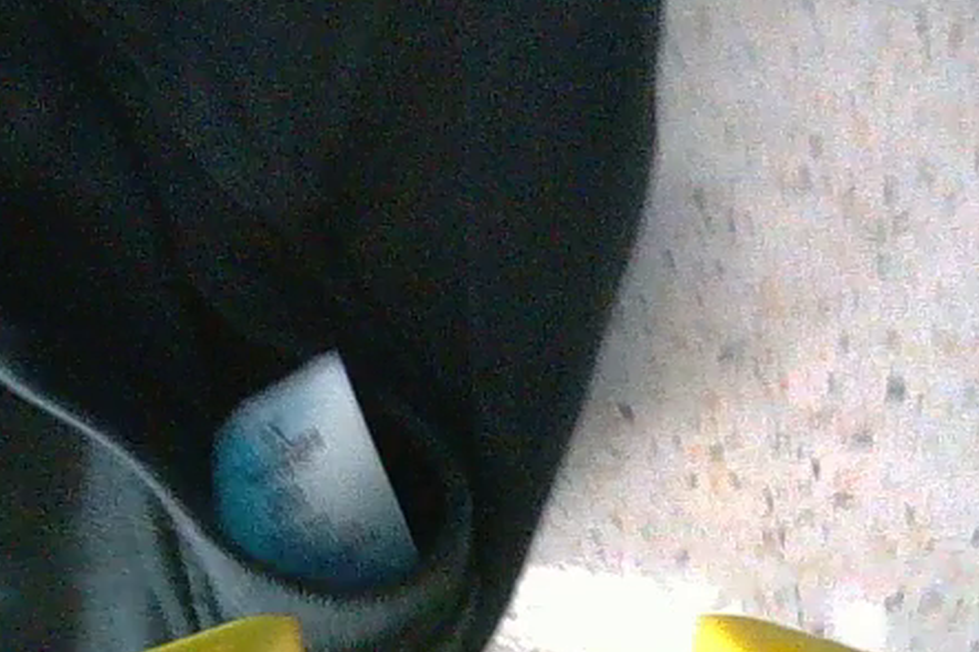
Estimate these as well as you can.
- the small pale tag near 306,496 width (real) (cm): 3
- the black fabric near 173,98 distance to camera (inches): 6
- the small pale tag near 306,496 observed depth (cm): 14
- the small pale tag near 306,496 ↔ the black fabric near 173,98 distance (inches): 3
